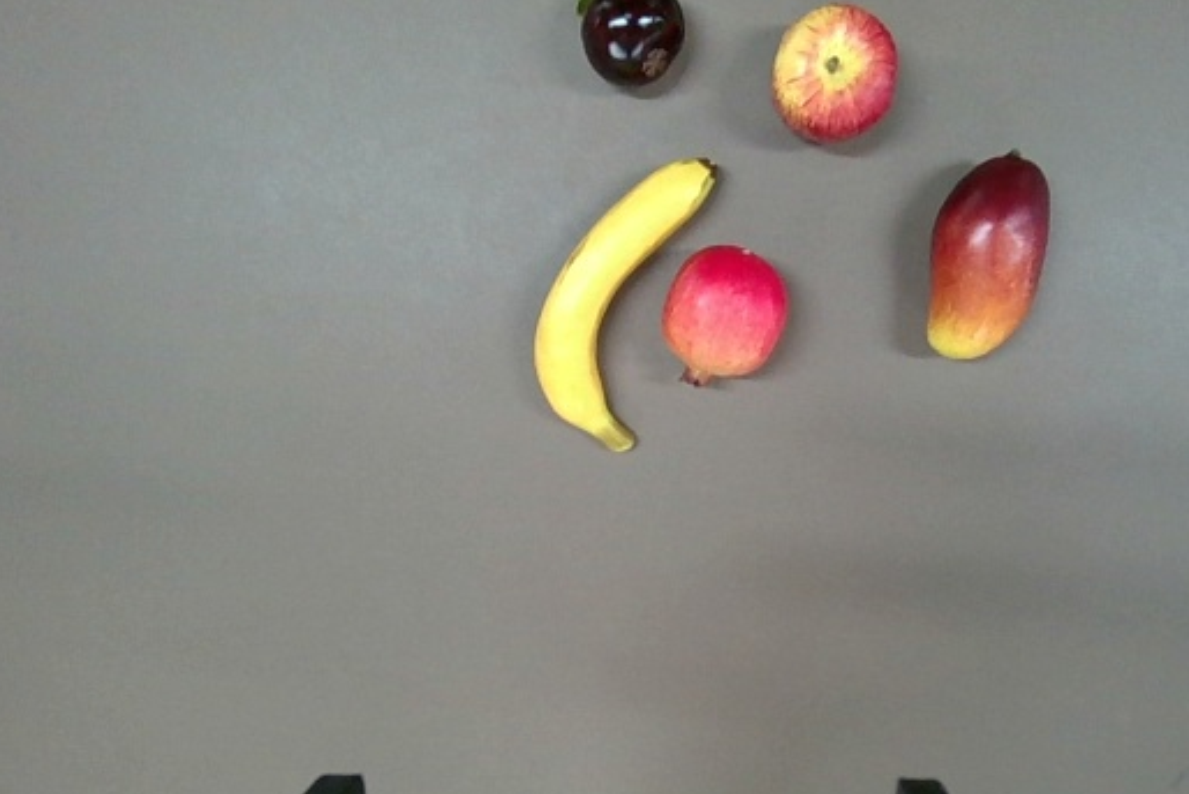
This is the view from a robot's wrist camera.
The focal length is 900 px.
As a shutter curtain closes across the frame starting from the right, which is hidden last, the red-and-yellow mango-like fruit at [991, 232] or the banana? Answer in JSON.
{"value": "the banana"}
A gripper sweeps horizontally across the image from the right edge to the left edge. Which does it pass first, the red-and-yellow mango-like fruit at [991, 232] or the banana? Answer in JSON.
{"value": "the red-and-yellow mango-like fruit"}
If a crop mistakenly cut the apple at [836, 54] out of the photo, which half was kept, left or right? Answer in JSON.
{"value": "left"}
